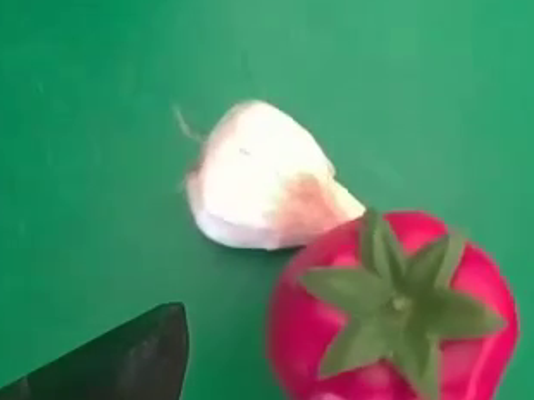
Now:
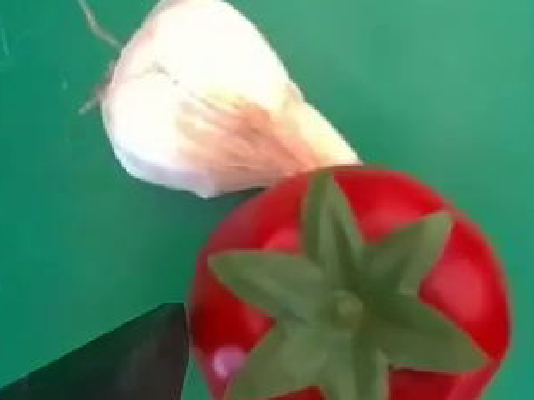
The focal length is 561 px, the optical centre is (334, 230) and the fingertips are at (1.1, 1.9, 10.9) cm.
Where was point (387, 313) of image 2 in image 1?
[428, 304]
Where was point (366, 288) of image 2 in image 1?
[411, 289]
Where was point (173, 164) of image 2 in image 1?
[252, 222]
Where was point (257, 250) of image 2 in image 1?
[329, 268]
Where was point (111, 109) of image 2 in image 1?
[203, 184]
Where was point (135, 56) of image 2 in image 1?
[224, 144]
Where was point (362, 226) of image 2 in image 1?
[403, 245]
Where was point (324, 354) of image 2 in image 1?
[386, 338]
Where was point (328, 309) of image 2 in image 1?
[386, 306]
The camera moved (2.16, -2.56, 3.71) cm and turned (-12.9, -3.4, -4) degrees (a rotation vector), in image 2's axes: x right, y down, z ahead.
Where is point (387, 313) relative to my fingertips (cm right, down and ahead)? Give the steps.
Same point in image 1: (428, 304)
Lens distortion: small
With the camera's turn undone = (428, 304) rotated by (12.9, 3.4, 4) degrees = (461, 185)
Disparity in y = 185 - 313 = -128 px
Pixels from centre = 185 - 230 = -45 px
Depth = (focal length * move down - pixels from centre * move ahead) / disparity = (561 * (-2.56) - (-45) * 3.71) / (-128) = (-1436.16 - (-166.95)) / (-128) = -1269.21 / (-128) = 9.9 cm
Right of the camera = (x - centre x) * depth / focal length = (387 - 334) * 9.9 / 561 = 0.9 cm
Down from the camera = (y - centre y) * depth / focal length = (313 - 230) * 9.9 / 561 = 1.5 cm
Offset = (right, down, depth) - fingertips = (0.9, 1.5, 9.9) - (1.1, 1.9, 10.9) = (-0.2, -0.4, -1.0) cm
Between the fingers? yes
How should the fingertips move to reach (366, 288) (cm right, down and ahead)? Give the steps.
Same point in image 1: (411, 289)
Lens distortion: small
With the camera's turn undone = (411, 289) rotated by (12.9, 3.4, 4) degrees = (445, 169)
Disparity in y = 169 - 288 = -119 px
Pixels from centre = 169 - 230 = -61 px
Depth = (focal length * move down - pixels from centre * move ahead) / disparity = (561 * (-2.56) - (-61) * 3.71) / (-119) = (-1436.16 - (-226.31)) / (-119) = -1209.85 / (-119) = 10.2 cm
Right of the camera = (x - centre x) * depth / focal length = (366 - 334) * 10.2 / 561 = 0.6 cm
Down from the camera = (y - centre y) * depth / focal length = (288 - 230) * 10.2 / 561 = 1.1 cm
Offset = (right, down, depth) - fingertips = (0.6, 1.1, 10.2) - (1.1, 1.9, 10.9) = (-0.5, -0.8, -0.7) cm
Between the fingers? yes
